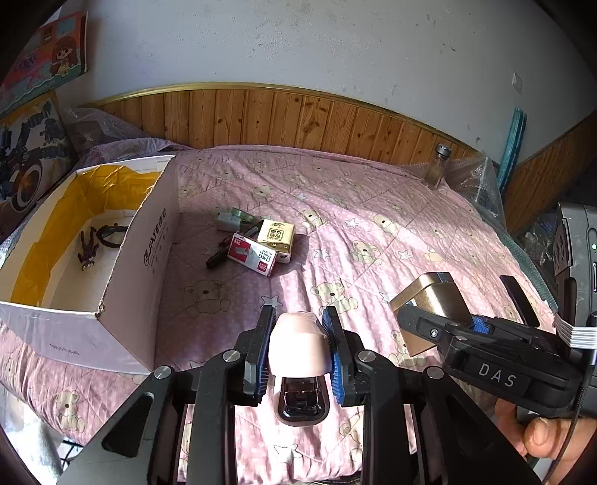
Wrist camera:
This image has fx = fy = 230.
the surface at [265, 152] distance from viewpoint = 27.6 inches
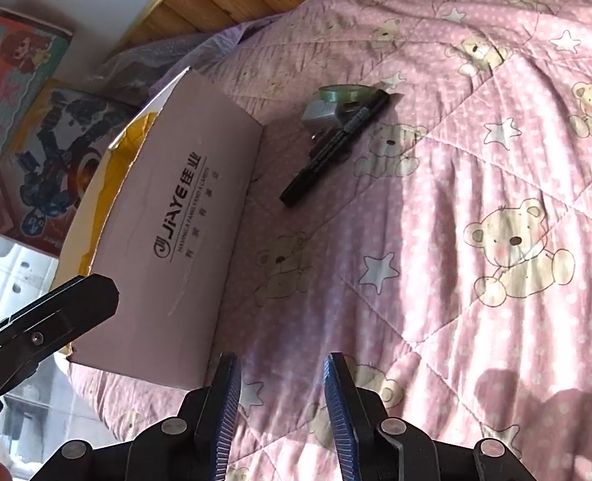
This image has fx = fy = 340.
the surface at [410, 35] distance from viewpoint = 11.8 inches
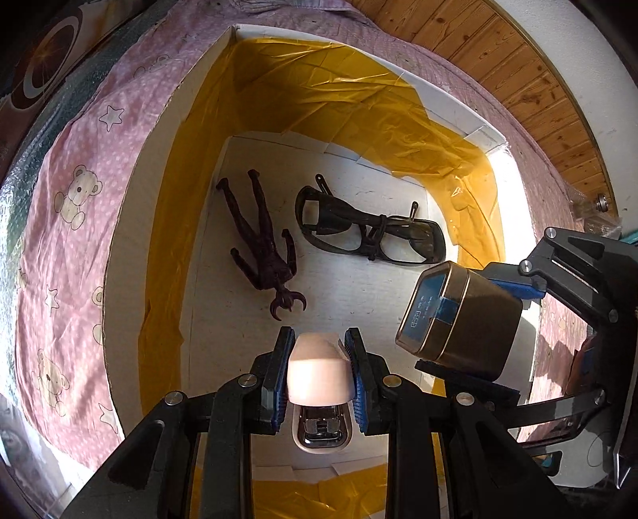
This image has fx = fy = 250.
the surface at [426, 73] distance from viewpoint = 12.2 inches
